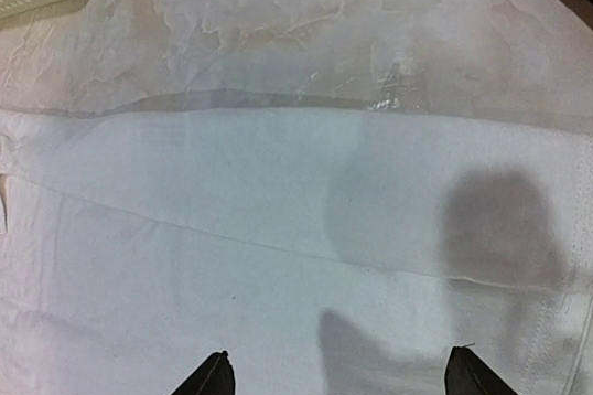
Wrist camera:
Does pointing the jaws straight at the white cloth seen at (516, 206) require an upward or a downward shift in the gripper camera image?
Up.
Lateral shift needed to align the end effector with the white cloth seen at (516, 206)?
2.8 in right.
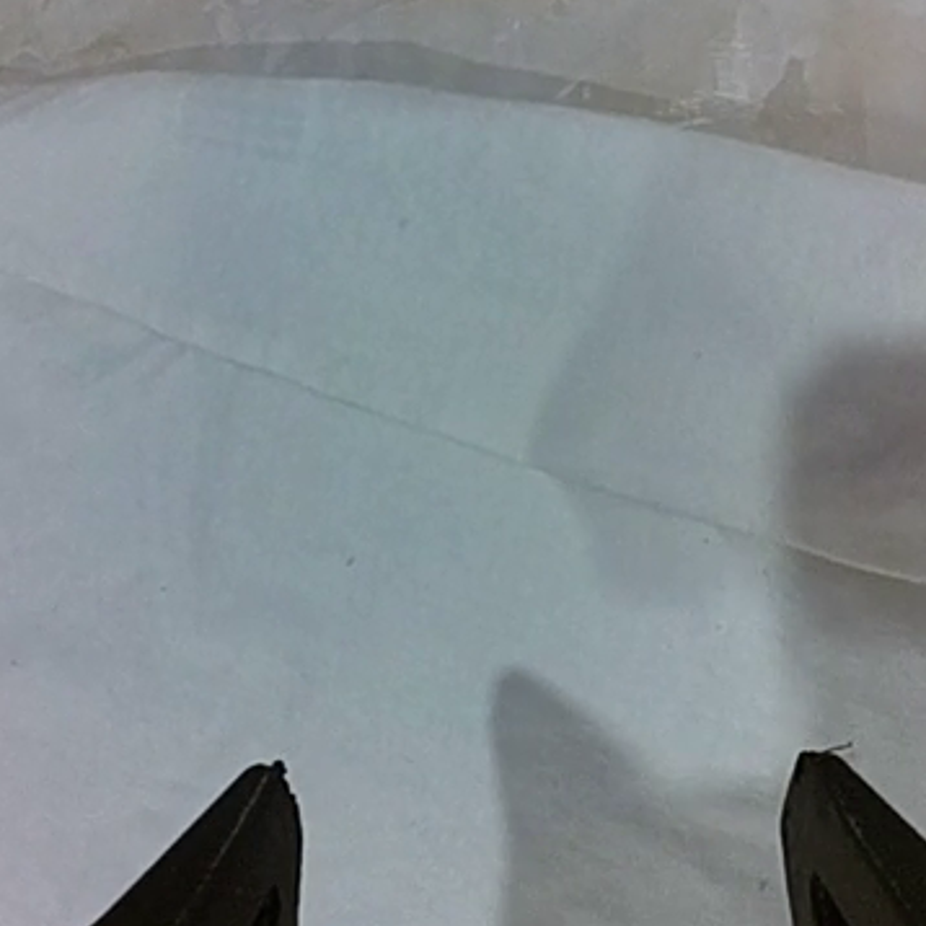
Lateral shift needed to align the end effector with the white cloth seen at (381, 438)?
1.1 in left.
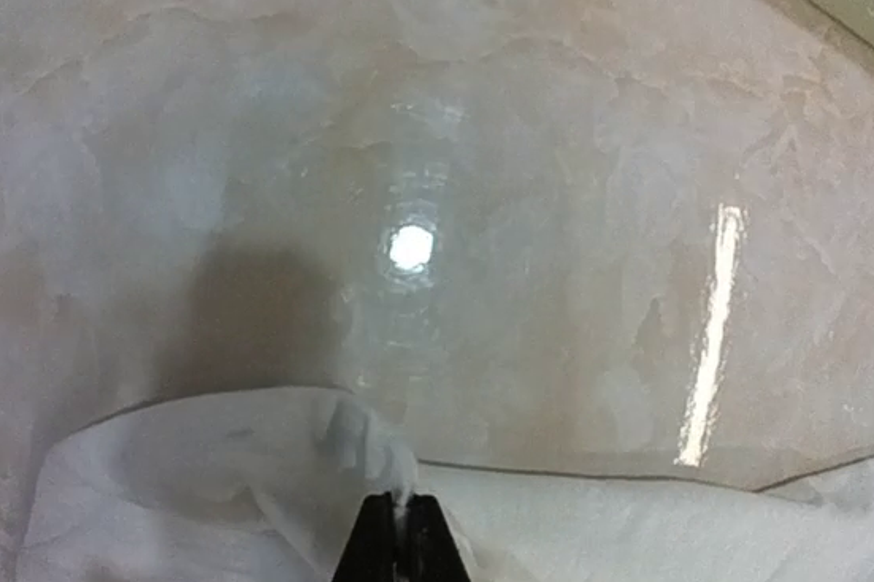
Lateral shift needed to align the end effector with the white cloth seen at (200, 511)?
2.0 in left.
